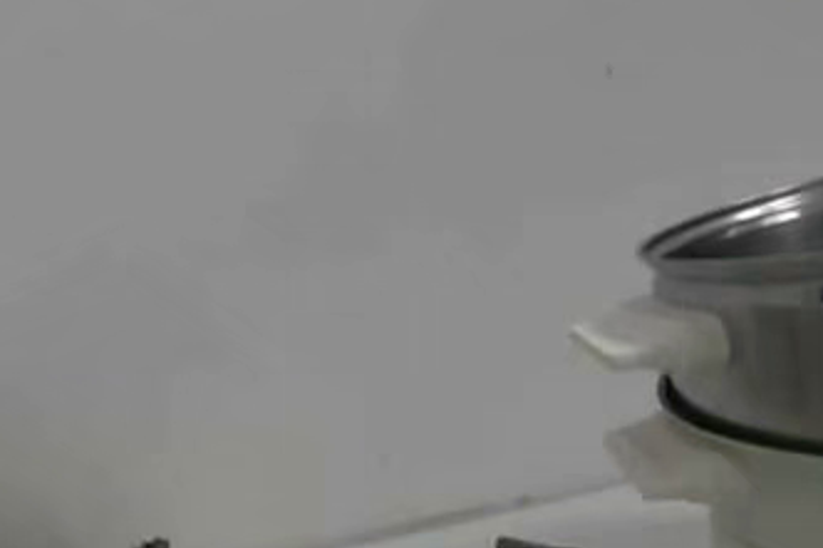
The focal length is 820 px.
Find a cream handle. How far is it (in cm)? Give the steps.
Location: (658, 335)
Edge pixels: (574, 328), (727, 341)
Size in the image = sqrt((727 - 574)^2 + (341 - 328)^2) = 154 px
Physical size: about 6.6 cm
Distance = focal length * physical size / size in the image = 820 * 6.6 / 154 = 35.1 cm
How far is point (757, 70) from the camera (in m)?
0.609
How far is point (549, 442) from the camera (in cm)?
67.6
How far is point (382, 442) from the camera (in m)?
0.689
